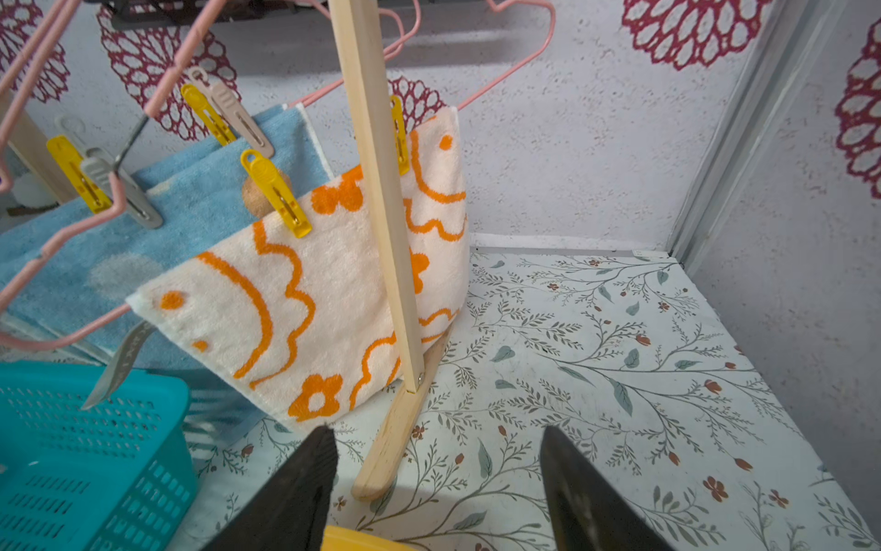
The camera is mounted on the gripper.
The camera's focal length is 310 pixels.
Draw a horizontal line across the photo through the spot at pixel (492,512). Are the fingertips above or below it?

In the photo, the fingertips are above the spot at pixel (492,512).

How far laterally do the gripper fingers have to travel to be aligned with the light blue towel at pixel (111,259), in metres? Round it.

0.25 m left, roughly.

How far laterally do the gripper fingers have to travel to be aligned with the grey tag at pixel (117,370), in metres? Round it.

0.18 m left, roughly.

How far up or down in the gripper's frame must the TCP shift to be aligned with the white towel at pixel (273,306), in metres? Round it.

You'd move 0.03 m down.

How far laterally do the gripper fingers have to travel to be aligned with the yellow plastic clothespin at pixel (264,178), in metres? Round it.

0.10 m left, roughly.

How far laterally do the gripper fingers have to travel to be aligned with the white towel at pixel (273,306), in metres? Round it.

0.12 m left, roughly.

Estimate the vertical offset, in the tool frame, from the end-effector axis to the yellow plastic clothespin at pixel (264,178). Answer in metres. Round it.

You'd move 0.05 m up.

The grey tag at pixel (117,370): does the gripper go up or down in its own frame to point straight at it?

It's down.

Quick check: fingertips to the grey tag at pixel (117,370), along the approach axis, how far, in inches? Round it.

3 in forward.

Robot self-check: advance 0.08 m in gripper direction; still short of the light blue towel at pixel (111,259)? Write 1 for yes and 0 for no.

1

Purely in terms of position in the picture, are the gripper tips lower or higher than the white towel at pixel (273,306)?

The gripper tips are lower in the picture.

